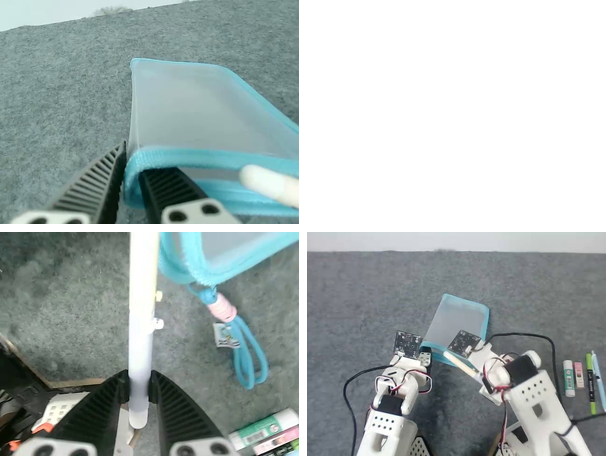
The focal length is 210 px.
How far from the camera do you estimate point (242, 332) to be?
0.223m

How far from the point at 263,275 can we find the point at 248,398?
14.0 centimetres

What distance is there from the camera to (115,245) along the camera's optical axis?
190 millimetres

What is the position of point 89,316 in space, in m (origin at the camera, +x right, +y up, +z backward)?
(-0.064, 0.028, -0.209)

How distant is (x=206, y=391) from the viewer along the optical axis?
0.245 meters

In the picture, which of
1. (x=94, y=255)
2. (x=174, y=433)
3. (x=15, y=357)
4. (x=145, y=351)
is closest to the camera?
(x=174, y=433)

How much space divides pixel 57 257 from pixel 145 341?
0.450 ft

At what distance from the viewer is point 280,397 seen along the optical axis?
0.253 meters

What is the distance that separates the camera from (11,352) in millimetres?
218

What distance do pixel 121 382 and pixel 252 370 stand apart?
16.9cm

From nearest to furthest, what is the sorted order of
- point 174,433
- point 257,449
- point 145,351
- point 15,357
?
point 174,433 → point 145,351 → point 15,357 → point 257,449

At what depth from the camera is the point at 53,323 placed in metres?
0.210

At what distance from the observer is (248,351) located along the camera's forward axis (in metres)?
0.230

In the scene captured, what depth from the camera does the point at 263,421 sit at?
9.97 inches

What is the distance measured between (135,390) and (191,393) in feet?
0.432

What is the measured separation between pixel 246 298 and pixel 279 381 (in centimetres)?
11.0

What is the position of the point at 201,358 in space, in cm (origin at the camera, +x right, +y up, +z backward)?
(5.2, -1.5, -23.0)

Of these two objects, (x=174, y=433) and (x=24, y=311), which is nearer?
(x=174, y=433)

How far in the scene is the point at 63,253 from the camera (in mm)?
190

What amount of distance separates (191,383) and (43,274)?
187 millimetres

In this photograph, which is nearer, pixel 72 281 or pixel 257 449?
pixel 72 281

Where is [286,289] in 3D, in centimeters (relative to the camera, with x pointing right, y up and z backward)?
(13.3, 5.5, -21.1)

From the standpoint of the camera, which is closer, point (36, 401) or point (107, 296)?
point (107, 296)
